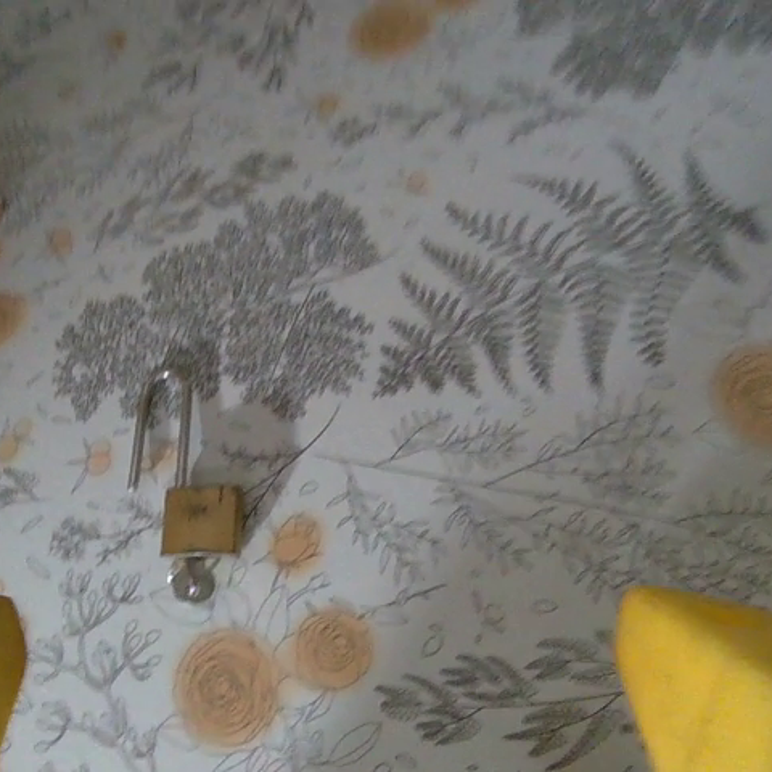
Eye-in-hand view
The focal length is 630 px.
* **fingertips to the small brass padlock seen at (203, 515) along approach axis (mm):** 121
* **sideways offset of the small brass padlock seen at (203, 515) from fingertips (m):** left 0.040
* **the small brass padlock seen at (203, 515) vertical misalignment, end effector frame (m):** down 0.070
